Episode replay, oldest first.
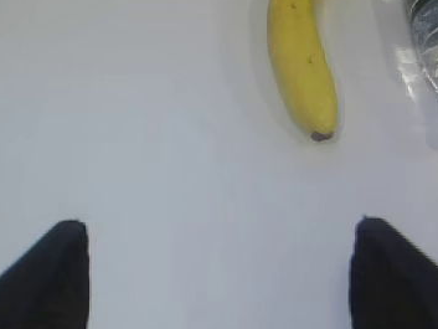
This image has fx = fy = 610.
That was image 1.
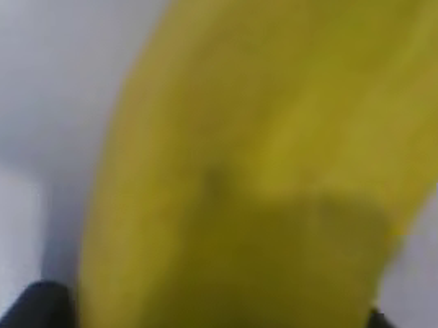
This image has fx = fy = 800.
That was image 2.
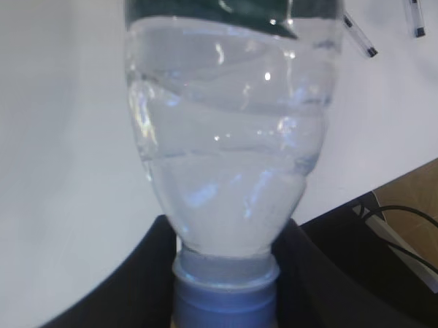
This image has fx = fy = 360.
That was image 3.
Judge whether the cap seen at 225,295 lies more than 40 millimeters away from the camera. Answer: Yes
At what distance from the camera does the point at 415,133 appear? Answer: 390 millimeters
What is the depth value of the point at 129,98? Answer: 354 millimeters
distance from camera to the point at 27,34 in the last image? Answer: 346 millimeters
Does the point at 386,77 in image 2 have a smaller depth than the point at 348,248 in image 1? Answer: Yes
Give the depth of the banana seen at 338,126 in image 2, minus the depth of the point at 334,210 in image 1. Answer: -298 millimeters
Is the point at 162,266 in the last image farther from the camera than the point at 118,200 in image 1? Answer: No
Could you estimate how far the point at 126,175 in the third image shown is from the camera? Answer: 358 millimeters
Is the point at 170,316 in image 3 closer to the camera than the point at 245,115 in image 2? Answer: No
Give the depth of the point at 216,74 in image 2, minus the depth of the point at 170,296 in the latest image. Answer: -21 millimeters
